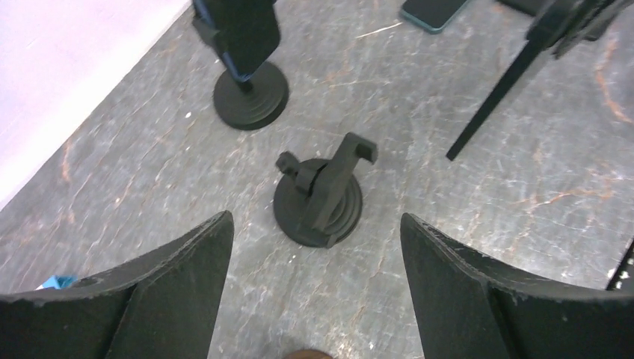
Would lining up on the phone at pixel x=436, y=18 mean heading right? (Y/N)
Y
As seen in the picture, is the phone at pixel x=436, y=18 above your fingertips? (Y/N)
Y
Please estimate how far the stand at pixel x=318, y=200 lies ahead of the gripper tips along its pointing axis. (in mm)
43 millimeters
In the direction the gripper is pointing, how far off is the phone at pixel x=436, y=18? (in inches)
15.1 inches
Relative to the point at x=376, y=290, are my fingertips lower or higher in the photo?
higher
